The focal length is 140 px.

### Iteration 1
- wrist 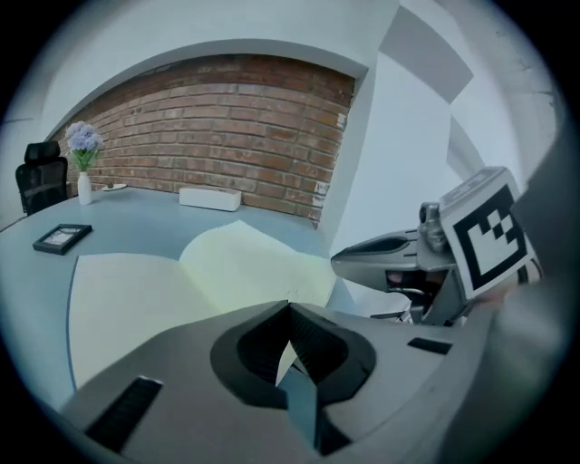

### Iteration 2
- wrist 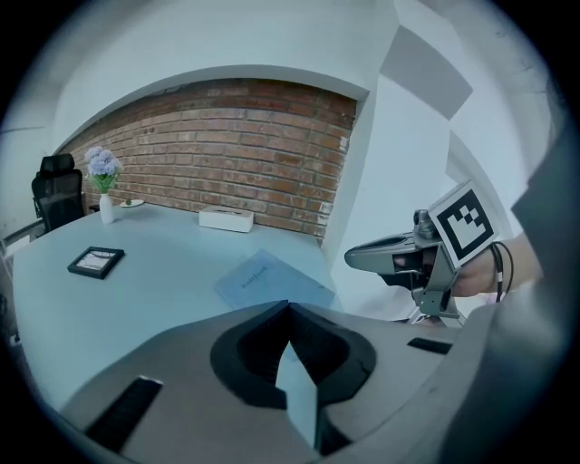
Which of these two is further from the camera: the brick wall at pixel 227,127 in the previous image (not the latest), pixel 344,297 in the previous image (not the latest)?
brick wall at pixel 227,127 in the previous image (not the latest)
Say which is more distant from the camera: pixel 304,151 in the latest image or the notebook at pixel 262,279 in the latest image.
pixel 304,151 in the latest image
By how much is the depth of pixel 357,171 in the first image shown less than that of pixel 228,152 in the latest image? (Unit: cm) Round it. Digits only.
18
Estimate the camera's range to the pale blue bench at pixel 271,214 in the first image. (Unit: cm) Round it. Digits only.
54
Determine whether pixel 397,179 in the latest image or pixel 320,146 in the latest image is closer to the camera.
pixel 397,179 in the latest image
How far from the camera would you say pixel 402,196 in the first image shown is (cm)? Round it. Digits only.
38
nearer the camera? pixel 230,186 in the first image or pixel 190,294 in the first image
pixel 190,294 in the first image
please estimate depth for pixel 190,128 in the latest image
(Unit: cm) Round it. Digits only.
48
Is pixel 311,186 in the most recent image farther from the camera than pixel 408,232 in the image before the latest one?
Yes.
